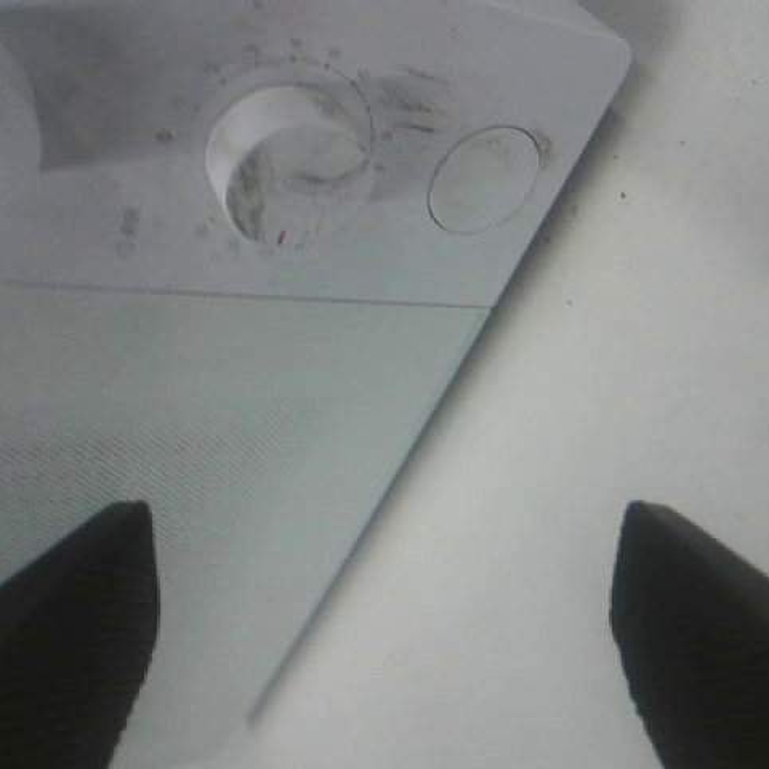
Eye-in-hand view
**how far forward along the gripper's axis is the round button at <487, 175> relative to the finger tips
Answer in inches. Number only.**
5.1

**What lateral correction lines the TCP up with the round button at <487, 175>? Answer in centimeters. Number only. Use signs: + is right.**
3.2

